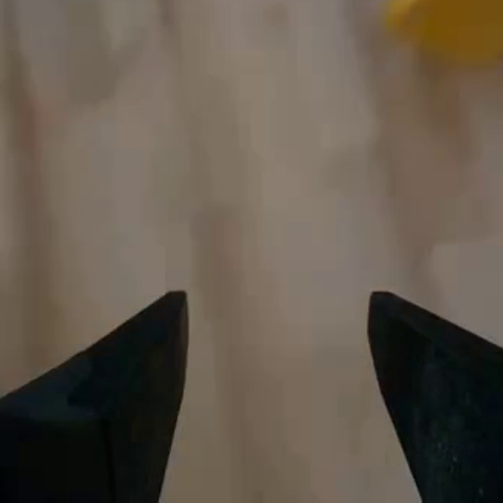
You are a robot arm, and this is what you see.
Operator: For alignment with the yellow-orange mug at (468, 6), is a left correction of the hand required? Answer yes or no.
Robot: no
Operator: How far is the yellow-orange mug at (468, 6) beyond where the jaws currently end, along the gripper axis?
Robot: 19.8 cm
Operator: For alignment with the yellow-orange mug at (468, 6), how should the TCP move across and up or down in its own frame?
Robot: 11.3 cm to the right, then 8.0 cm up
